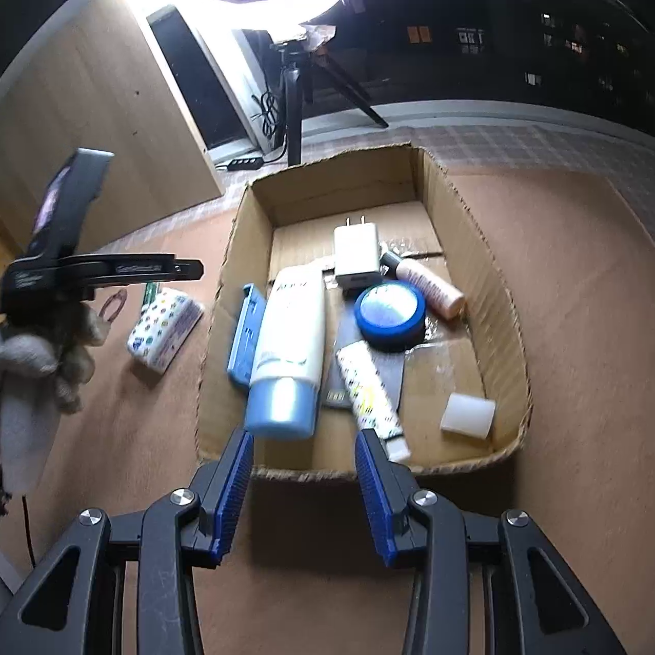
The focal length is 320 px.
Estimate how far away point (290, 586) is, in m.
0.161
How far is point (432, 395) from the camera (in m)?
0.184
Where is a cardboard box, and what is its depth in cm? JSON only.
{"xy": [288, 216], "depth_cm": 30.0}
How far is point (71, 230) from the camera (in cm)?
14.8
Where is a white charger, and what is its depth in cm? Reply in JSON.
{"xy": [356, 241], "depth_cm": 23.1}
